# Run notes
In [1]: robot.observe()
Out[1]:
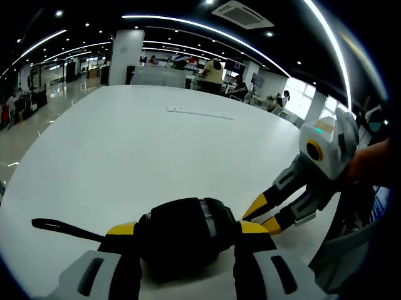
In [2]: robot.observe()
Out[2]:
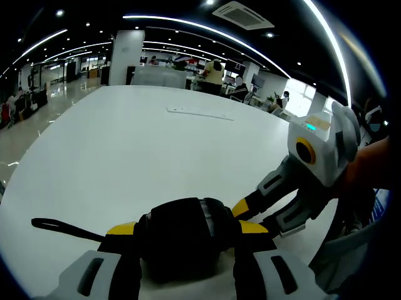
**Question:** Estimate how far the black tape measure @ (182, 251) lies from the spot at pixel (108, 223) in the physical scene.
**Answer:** 11.7 centimeters.

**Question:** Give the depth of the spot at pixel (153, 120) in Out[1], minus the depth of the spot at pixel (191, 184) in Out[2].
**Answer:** 14.9 centimeters.

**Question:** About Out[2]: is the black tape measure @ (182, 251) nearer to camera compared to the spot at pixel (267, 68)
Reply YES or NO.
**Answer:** YES.

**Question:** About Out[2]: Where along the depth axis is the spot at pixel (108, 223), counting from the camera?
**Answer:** 12.7 centimeters.

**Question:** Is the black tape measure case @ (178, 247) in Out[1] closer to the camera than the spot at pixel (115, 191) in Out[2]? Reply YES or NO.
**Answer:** YES.

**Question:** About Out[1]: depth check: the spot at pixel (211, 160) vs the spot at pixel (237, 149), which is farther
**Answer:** The spot at pixel (237, 149).

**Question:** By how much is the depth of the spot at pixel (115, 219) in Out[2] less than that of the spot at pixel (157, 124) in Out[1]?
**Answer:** 21.5 centimeters.

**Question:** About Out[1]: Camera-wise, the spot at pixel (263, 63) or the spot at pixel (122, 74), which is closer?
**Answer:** The spot at pixel (122, 74).

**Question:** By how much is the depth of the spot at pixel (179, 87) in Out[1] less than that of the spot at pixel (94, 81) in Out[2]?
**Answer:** 219.2 centimeters.

